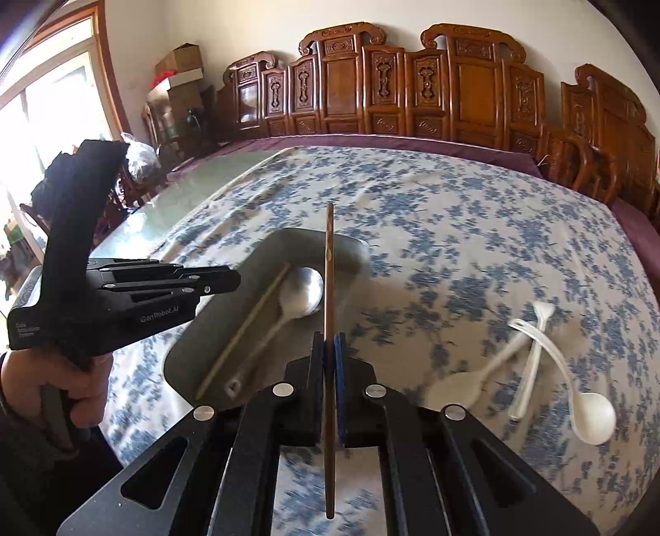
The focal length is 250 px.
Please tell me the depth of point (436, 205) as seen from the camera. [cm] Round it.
37 centimetres
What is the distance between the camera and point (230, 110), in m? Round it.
1.48 metres
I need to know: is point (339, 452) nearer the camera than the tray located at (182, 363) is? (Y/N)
Y
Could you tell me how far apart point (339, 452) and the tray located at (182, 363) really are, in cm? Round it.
16 centimetres
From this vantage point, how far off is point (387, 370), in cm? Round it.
21 centimetres
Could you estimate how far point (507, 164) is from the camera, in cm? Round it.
73 centimetres
